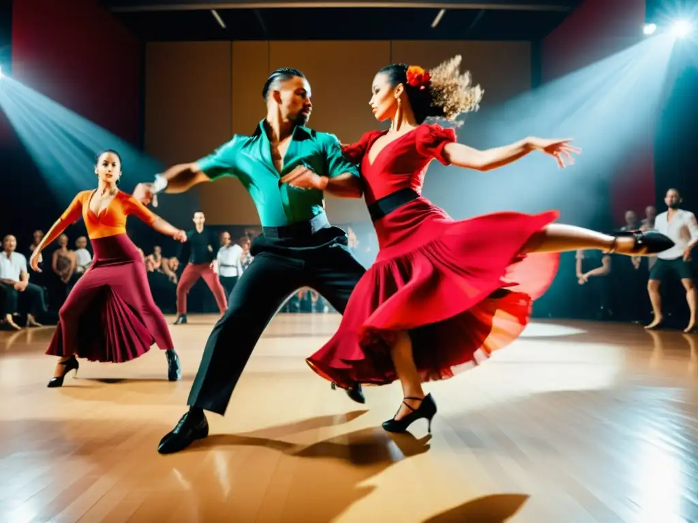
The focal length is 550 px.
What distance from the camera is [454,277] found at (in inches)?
76.4

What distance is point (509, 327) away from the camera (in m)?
2.16

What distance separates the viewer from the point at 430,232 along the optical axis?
2.06 metres

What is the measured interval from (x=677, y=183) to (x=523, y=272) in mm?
5916

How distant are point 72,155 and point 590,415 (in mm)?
8555

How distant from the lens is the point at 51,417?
7.66 feet

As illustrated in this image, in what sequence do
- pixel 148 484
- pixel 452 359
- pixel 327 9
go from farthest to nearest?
pixel 327 9, pixel 452 359, pixel 148 484

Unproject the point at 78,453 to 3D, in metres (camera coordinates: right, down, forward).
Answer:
(-0.89, 0.63, 1.83)

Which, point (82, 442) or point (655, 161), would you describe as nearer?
point (82, 442)

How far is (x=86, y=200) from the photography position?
317 centimetres

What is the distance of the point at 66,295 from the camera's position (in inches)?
304

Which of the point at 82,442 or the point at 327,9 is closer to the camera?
the point at 82,442

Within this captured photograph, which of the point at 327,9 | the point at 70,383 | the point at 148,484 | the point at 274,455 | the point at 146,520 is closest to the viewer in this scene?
the point at 146,520

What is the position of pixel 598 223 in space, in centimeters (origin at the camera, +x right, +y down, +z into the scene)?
(377, -57, 839)

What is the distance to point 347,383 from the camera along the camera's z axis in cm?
209

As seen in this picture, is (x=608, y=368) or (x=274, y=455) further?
(x=608, y=368)

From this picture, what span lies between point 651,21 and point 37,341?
7866 mm

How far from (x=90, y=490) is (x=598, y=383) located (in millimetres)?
2656

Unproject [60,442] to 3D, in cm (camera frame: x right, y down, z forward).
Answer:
(-102, 64, 195)

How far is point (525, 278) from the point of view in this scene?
7.34 ft

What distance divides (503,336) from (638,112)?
22.0 feet

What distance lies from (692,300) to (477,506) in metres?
5.64

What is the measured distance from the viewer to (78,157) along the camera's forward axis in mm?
8766
